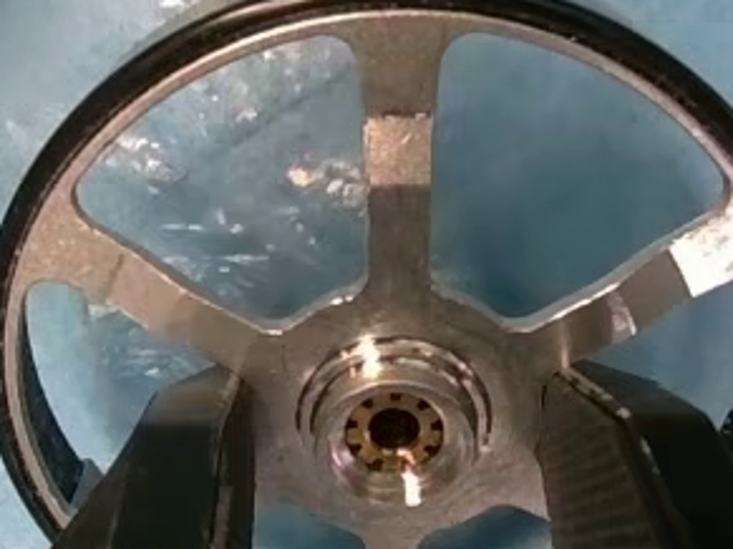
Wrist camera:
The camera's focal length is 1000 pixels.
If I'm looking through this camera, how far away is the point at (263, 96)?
12.7 cm

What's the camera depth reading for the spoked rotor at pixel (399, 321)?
10.9 cm

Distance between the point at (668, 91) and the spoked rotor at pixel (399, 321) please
3.8 cm

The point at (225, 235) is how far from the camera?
12.7 cm

